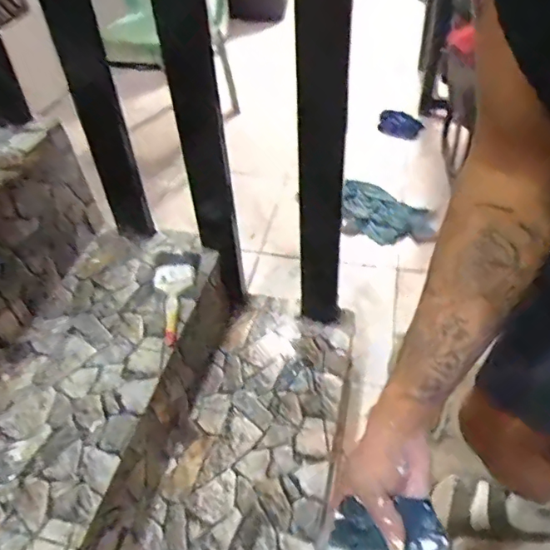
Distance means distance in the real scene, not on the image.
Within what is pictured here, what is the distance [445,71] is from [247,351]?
1.15 meters

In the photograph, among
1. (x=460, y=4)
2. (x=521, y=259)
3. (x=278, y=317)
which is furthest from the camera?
(x=460, y=4)

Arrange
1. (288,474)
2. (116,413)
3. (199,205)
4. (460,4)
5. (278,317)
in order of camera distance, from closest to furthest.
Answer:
(116,413), (288,474), (199,205), (278,317), (460,4)

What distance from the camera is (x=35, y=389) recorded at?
2.616ft

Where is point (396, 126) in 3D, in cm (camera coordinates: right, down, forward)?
(47.1, -57.4, 194.0)

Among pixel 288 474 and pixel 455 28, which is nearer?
pixel 288 474

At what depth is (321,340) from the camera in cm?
103.6

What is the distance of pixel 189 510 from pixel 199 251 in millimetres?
481

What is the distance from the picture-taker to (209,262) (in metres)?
0.98

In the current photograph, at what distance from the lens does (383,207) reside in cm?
155.2

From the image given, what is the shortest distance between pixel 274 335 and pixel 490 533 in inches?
21.19

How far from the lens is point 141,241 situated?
1.06 metres

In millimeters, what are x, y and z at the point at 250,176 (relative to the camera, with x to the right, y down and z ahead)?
(-78, -306, 1561)

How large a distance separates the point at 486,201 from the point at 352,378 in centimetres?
82.3

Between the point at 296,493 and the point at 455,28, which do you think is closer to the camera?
the point at 296,493

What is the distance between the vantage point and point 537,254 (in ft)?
1.26

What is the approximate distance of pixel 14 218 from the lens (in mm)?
849

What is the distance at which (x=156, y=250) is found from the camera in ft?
3.31

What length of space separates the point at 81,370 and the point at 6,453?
0.507 feet

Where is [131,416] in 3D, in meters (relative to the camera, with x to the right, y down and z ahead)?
(-0.210, 0.208, 0.736)

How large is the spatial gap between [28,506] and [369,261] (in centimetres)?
104.8

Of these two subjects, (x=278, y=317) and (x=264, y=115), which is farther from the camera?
(x=264, y=115)

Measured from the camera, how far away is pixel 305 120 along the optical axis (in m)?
0.77
